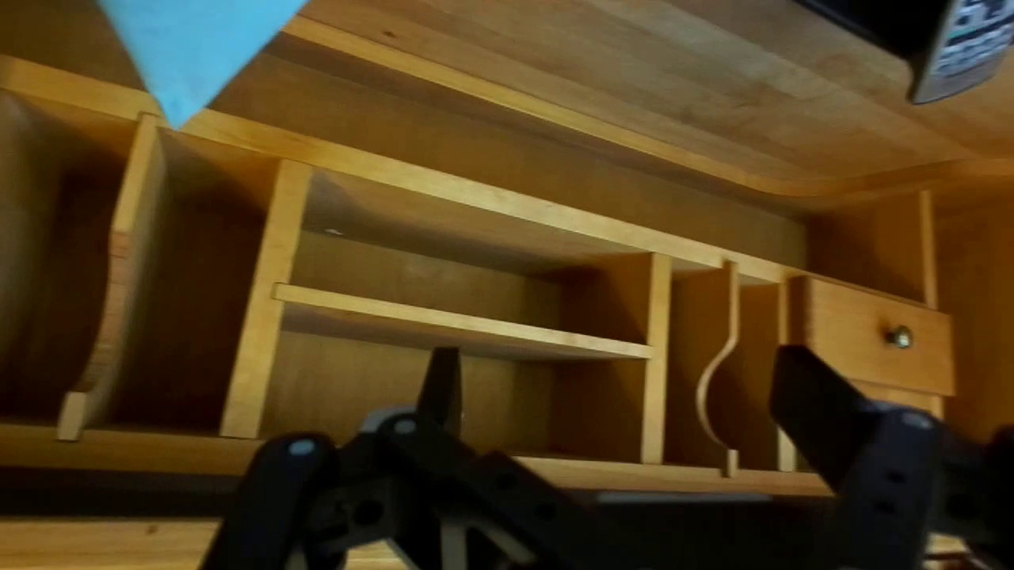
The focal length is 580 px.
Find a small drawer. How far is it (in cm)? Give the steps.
Pixel: (843, 319)
Edge pixels: (860, 380), (882, 296)
Size in pixels = sqrt((882 - 860)**2 + (380 - 296)**2) = 87 px
Real size ~ 8.5 cm
Distance from the camera = focal length * real size / size in pixels = 580 * 8.5 / 87 = 56.7 cm
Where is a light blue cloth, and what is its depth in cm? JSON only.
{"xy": [192, 40], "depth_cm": 18.5}
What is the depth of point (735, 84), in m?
0.490
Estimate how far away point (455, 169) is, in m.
0.512
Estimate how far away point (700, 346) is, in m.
0.493
